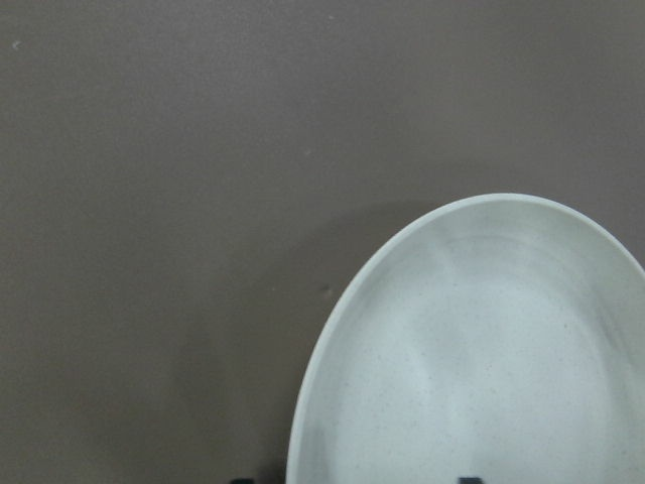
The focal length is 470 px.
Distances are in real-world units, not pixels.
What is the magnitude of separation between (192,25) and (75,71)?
0.144 feet

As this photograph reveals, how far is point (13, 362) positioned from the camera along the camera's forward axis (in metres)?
0.134

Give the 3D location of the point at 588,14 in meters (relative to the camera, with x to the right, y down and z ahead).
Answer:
(0.149, -0.129, 0.262)

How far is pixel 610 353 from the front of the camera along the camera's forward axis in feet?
0.720

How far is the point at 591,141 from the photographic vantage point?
248 mm

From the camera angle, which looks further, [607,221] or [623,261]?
[607,221]

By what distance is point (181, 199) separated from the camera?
6.26 inches

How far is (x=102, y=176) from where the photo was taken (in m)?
0.150

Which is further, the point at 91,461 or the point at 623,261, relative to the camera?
the point at 623,261

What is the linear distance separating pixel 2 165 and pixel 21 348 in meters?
0.054

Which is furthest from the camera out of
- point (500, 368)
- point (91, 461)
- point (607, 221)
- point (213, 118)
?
point (607, 221)

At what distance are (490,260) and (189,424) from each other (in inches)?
5.30

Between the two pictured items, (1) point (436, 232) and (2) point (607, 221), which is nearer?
(1) point (436, 232)

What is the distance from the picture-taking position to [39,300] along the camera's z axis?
139 mm

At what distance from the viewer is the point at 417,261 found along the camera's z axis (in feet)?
0.589

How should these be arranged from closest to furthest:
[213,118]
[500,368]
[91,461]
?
1. [91,461]
2. [213,118]
3. [500,368]

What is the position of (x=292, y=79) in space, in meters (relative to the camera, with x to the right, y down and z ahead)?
(-0.012, -0.064, 0.182)

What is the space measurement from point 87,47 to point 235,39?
0.167 ft

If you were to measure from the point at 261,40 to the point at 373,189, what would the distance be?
0.071 metres

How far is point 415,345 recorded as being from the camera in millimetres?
183

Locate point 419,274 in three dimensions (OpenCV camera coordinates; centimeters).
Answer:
(3.8, 1.2, 18.4)

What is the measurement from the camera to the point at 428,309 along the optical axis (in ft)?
0.615

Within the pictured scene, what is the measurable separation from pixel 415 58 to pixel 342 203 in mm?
78
